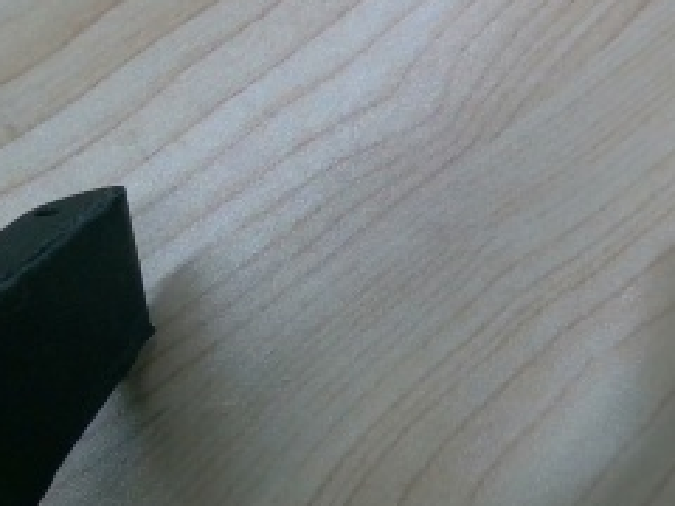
Which one is closer up, point (108, 18) or point (434, 372)? Answer in JSON.
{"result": "point (434, 372)"}
Which one is closer to the lens, point (88, 414) or point (375, 113), in this image? Answer in JSON.
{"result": "point (88, 414)"}
What distance separates point (440, 434) from the camera in m? Answer in JSON.
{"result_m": 0.093}
Tell me the distance from the camera to point (330, 380). [m] Answer in JSON.
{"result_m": 0.097}
